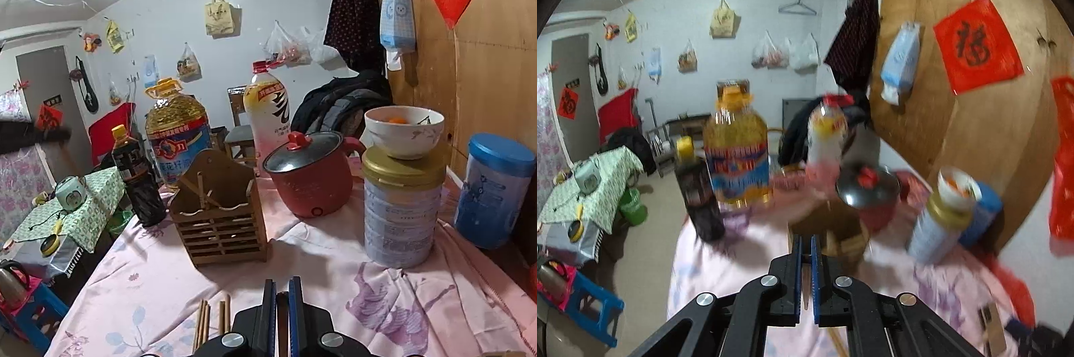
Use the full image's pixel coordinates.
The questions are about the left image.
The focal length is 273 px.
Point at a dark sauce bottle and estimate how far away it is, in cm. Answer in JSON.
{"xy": [141, 182], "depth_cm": 59.8}
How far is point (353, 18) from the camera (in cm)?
96.6
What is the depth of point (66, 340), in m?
0.354
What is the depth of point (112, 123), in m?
2.378
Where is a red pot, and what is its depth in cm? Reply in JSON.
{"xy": [309, 182], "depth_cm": 49.1}
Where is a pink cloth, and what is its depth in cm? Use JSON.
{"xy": [394, 275], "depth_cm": 40.7}
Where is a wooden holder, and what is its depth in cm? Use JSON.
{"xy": [220, 217], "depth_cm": 43.8}
